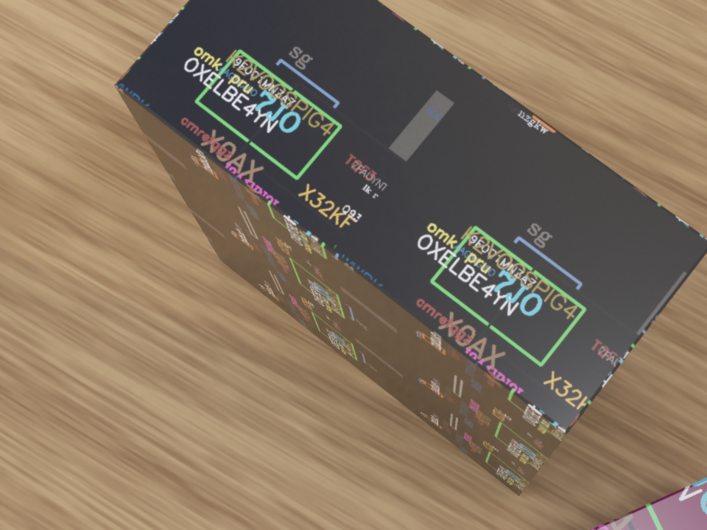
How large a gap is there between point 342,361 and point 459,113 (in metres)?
0.206

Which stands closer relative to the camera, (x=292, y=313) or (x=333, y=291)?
(x=333, y=291)

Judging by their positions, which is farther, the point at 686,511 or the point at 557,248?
the point at 686,511

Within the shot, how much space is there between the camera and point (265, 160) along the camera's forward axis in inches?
14.62

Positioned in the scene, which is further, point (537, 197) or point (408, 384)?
point (408, 384)

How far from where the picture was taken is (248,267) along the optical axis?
1.715 feet

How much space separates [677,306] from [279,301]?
15.7 centimetres

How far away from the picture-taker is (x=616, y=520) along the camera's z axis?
449mm

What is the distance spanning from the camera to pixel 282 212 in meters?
0.368

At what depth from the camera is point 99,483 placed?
1.814 feet

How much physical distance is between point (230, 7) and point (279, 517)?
0.235 meters

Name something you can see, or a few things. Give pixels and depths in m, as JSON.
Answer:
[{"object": "box", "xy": [409, 214], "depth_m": 0.366}]

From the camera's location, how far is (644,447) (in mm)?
545

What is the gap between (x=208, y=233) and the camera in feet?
1.709

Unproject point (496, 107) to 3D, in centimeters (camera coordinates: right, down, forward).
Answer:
(3.8, -4.2, 37.1)

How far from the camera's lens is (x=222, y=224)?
46.9cm

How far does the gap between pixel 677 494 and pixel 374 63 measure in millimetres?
176

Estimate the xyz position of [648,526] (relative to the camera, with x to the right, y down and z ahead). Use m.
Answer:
(0.094, 0.083, 0.448)
